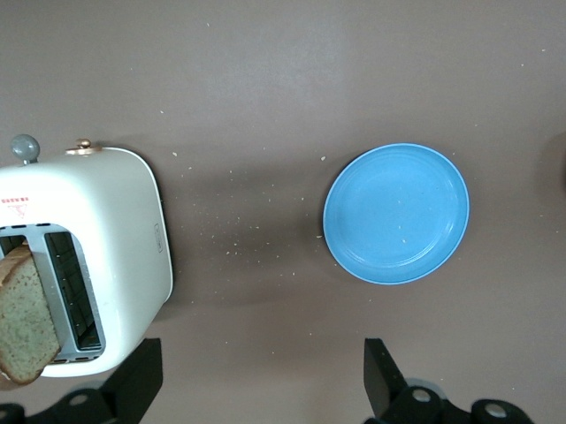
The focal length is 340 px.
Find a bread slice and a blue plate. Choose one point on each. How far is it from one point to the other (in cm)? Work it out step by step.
Bread slice: at (30, 346), depth ≈ 30.7 cm
Blue plate: at (398, 205), depth ≈ 47.5 cm
Gap in the image plane ≈ 40.9 cm
Depth gap = 47.5 − 30.7 = 16.8 cm
Distance = √(gap in the image plane² + depth gap²) = √(40.9² + 16.8²) = 44.2 cm
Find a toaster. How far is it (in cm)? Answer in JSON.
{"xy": [83, 207], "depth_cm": 31.2}
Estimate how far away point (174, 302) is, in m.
0.516
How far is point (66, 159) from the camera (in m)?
0.370
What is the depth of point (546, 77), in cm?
43.8
